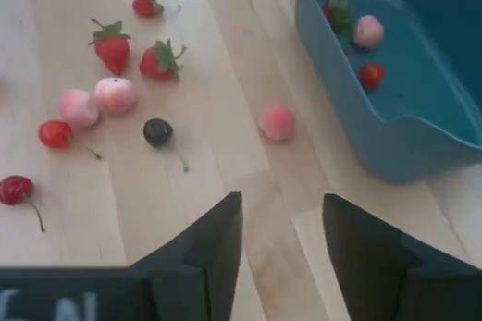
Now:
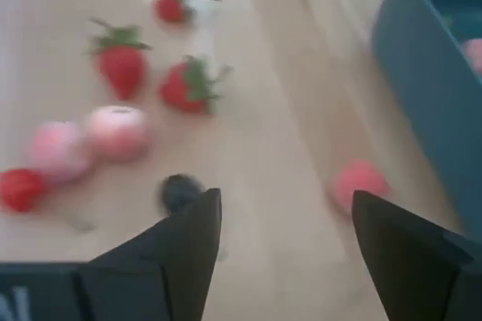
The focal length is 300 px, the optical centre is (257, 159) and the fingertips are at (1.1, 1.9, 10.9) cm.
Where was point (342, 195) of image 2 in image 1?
[265, 126]
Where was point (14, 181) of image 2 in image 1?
[51, 129]
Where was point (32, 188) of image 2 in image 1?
[63, 133]
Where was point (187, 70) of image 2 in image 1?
[157, 51]
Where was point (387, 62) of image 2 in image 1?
[302, 39]
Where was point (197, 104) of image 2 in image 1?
[167, 73]
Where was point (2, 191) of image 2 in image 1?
[45, 134]
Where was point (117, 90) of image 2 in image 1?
[110, 67]
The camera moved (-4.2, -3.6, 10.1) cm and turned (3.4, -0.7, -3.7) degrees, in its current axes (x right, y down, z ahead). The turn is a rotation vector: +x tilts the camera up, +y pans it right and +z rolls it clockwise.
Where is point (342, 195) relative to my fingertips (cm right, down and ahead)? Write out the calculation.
Match in image 1: (265, 126)
Lens distortion: small
Without the rotation = (265, 126) rotated by (-3.4, 0.7, 3.7) degrees = (270, 145)
Disparity in x = 270 - 342 = -72 px
Pixels from centre = 270 - 257 = 13 px
Depth = (focal length * move right - pixels from centre * move ahead) / disparity = (300 * (-4.2) - 13 * 10.1) / (-72) = (-1260 - 131.3) / (-72) = -1391.3 / (-72) = 19.3 cm
Right of the camera = (x - centre x) * depth / focal length = (342 - 257) * 19.3 / 300 = 5.5 cm
Down from the camera = (y - centre y) * depth / focal length = (195 - 159) * 19.3 / 300 = 2.3 cm
From the fingertips = (right, down, depth) - fingertips = (5.5, 2.3, 19.3) - (1.1, 1.9, 10.9) = (4.4, 0.4, 8.4) cm
Between the fingers? no
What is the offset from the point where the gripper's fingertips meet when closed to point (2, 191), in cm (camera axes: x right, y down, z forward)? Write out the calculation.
Match in image 1: (45, 134)
Lens distortion: small
Without the rotation = (45, 134) rotated by (-3.4, 0.7, 3.7) degrees = (53, 139)
Disparity in y = 139 - 191 = -52 px
Pixels from centre = 139 - 159 = -20 px
Depth = (focal length * move down - pixels from centre * move ahead) / disparity = (300 * (-3.6) - (-20) * 10.1) / (-52) = (-1080 - (-202)) / (-52) = -878 / (-52) = 16.9 cm
Right of the camera: about -14.6 cm
Down from the camera: about 1.8 cm
From the fingertips = (right, down, depth) - fingertips = (-14.6, 1.8, 16.9) - (1.1, 1.9, 10.9) = (-15.7, -0.1, 6.0) cm
Between the fingers? no
